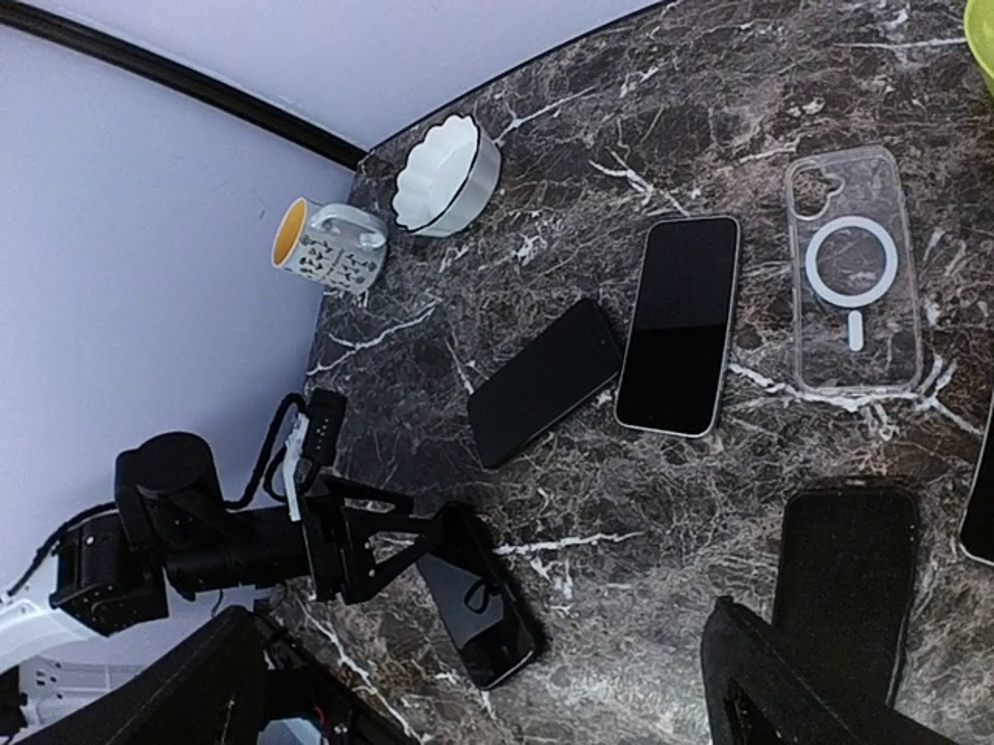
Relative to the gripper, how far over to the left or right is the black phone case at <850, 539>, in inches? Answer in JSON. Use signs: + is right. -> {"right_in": 7.4}
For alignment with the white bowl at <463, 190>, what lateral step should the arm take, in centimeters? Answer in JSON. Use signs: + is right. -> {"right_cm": -2.0}
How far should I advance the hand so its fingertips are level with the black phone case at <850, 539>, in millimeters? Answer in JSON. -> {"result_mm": 101}
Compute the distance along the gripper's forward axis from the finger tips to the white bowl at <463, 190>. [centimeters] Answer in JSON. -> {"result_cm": 43.8}
